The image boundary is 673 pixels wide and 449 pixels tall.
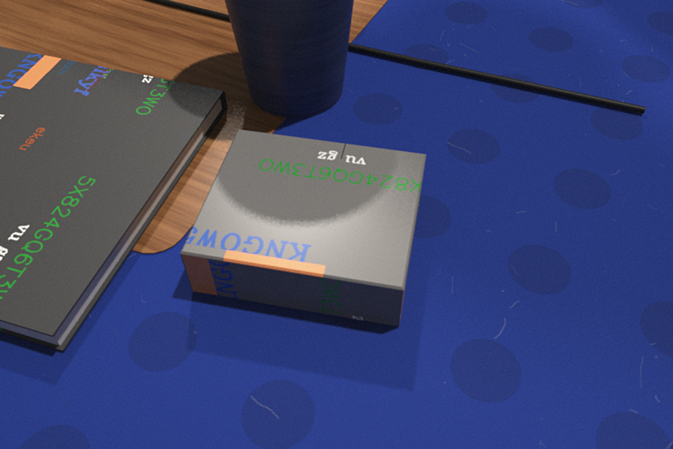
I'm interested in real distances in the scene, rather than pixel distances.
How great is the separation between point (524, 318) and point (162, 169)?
0.168 m

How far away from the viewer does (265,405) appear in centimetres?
22.3

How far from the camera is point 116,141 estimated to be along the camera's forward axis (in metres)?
0.296

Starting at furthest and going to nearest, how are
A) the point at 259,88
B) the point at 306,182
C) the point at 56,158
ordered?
1. the point at 259,88
2. the point at 56,158
3. the point at 306,182

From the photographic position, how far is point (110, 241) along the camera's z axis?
10.09 inches

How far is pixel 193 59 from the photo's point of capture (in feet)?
1.176

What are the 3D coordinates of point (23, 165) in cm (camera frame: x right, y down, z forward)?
(-14.3, -2.7, 28.6)

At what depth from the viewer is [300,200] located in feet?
0.826

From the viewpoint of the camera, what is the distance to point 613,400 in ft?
0.731

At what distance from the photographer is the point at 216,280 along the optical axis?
0.802 feet

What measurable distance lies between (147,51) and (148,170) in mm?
114

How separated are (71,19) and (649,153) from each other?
33.9 centimetres

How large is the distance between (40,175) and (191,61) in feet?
0.378

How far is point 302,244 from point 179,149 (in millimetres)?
92

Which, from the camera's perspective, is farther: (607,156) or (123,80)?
(123,80)

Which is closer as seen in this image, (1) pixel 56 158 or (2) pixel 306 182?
(2) pixel 306 182

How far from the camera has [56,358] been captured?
23.6cm

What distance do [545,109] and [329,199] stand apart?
144 mm

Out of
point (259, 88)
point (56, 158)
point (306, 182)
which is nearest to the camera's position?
point (306, 182)

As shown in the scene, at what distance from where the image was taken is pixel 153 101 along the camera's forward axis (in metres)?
0.315

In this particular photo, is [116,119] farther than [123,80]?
No

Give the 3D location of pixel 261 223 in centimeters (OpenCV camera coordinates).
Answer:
(-2.9, 0.0, 24.4)

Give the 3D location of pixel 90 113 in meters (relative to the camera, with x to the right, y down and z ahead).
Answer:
(-0.121, -0.055, 0.310)
